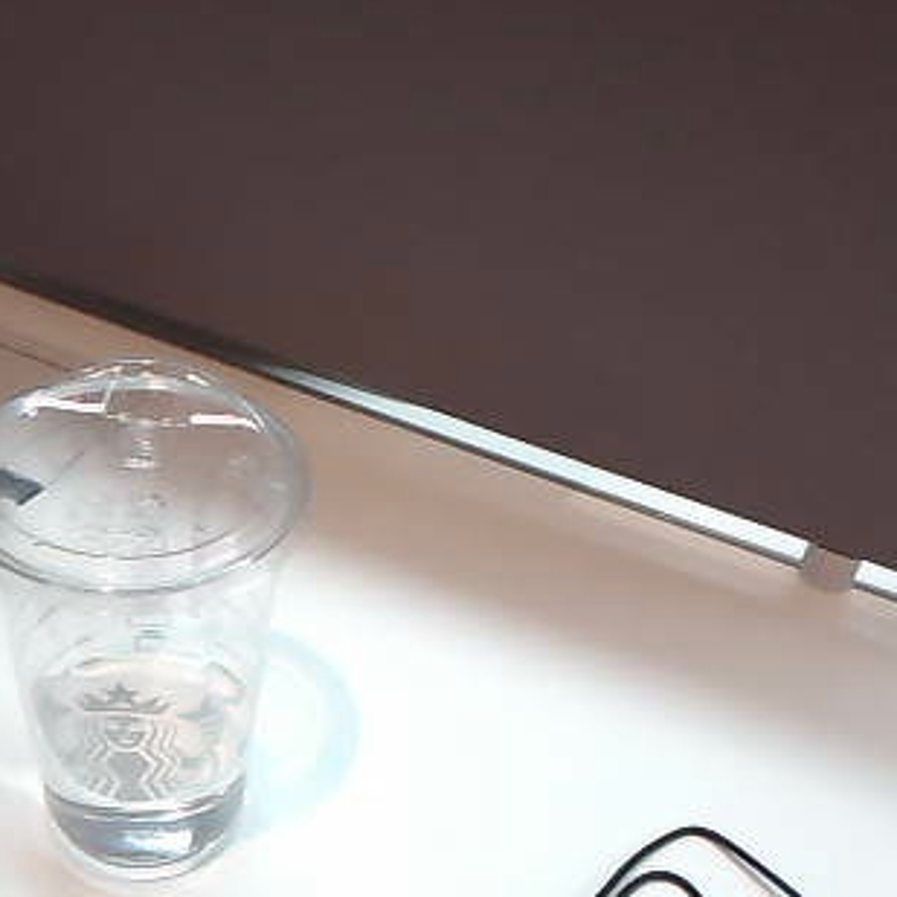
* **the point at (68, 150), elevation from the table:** 9.9cm
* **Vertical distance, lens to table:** 37.0cm
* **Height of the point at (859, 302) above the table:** 14.0cm
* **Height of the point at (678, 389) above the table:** 7.9cm
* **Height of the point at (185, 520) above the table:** 14.0cm
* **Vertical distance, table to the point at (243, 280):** 6.2cm
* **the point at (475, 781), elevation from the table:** 0.0cm
